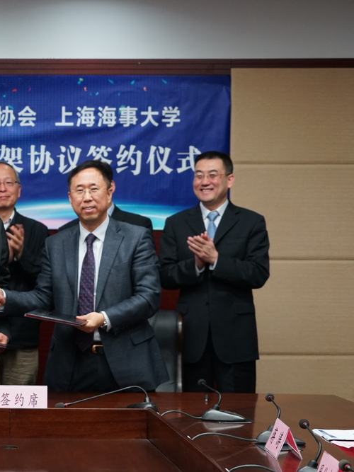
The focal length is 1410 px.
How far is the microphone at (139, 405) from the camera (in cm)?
480.0
